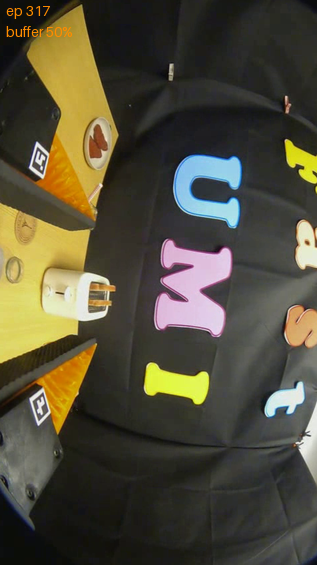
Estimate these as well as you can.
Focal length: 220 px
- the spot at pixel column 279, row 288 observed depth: 0.775 m.
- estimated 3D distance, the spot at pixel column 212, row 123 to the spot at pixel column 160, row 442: 1.507 m.
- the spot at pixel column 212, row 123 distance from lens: 0.810 m.
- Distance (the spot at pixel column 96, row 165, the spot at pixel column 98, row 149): 0.061 m.
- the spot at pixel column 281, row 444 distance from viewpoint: 0.753 m.
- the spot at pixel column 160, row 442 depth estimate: 0.795 m.
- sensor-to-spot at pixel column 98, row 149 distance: 0.671 m.
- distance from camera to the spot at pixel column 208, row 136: 0.812 m.
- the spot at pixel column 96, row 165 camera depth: 0.690 m.
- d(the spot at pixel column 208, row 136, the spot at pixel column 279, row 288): 0.769 m.
